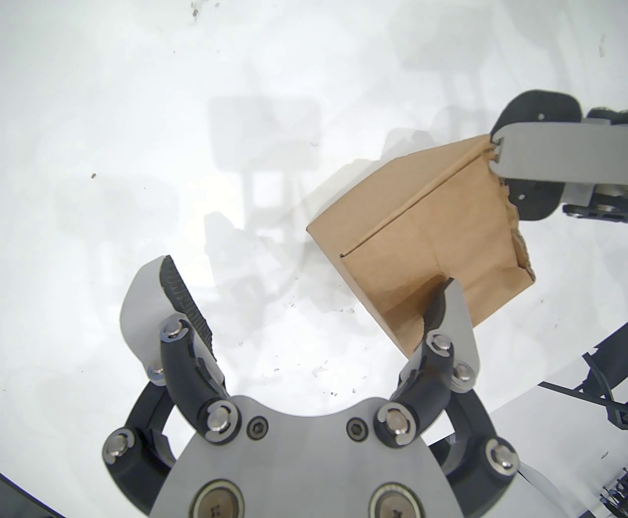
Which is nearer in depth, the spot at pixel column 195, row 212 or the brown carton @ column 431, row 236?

It looks like the brown carton @ column 431, row 236 is nearer.

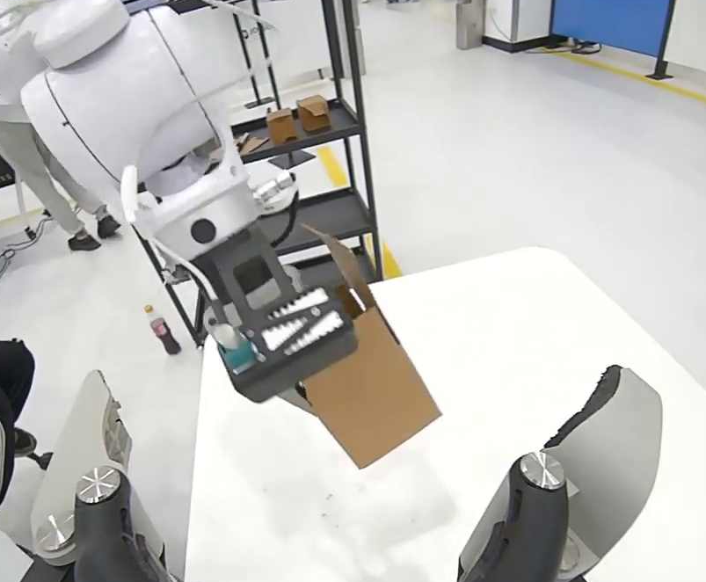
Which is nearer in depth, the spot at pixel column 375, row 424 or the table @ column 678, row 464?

It looks like the spot at pixel column 375, row 424 is nearer.

